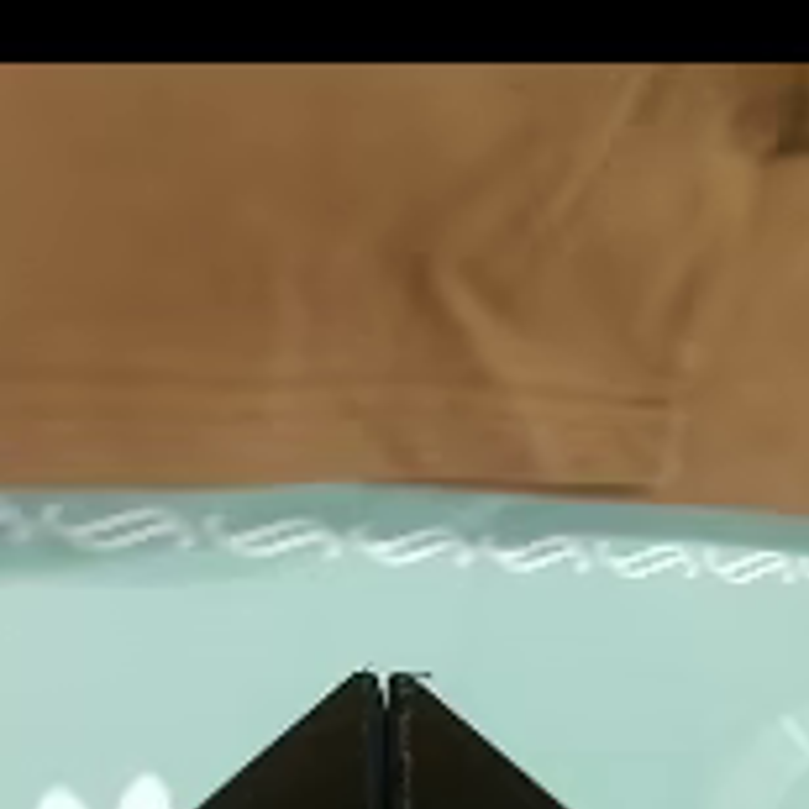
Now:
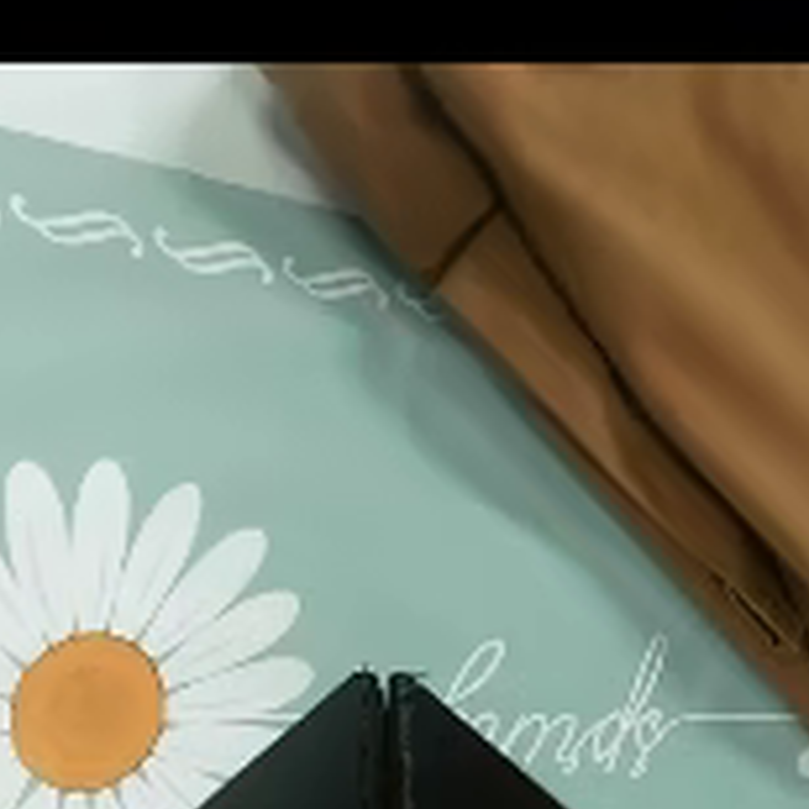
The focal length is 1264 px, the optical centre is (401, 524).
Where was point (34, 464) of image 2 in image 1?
[65, 790]
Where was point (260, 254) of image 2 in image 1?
[322, 527]
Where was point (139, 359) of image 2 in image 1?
[183, 662]
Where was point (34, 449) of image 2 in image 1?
[63, 772]
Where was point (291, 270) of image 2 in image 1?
[359, 539]
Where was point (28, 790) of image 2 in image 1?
out of view
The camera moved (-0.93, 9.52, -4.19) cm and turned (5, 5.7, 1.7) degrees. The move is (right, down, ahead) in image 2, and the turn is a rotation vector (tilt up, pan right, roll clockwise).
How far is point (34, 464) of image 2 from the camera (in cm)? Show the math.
Same point in image 1: (65, 790)
Lens distortion: small
Without the rotation = (65, 790) rotated by (-5, -5.7, -1.7) degrees = (-73, 931)
Parallax in y = 931 - 464 = 467 px
Pixels from centre = 931 - 524 = 407 px
Depth = (focal length · move down - pixels from centre · move ahead) / parallax = (1264 · 9.52 - 407 · (-4.19)) / 467 = (12033.28 - (-1705.33)) / 467 = 13738.61 / 467 = 29.4 cm
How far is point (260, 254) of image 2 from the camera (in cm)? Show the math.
Same point in image 1: (322, 527)
Lens distortion: small
Without the rotation = (322, 527) rotated by (-5, -5.7, -1.7) degrees = (196, 643)
Parallax in y = 643 - 254 = 389 px
Pixels from centre = 643 - 524 = 119 px
Depth = (focal length · move down - pixels from centre · move ahead) / parallax = (1264 · 9.52 - 119 · (-4.19)) / 389 = (12033.28 - (-498.61)) / 389 = 12531.89 / 389 = 32.2 cm
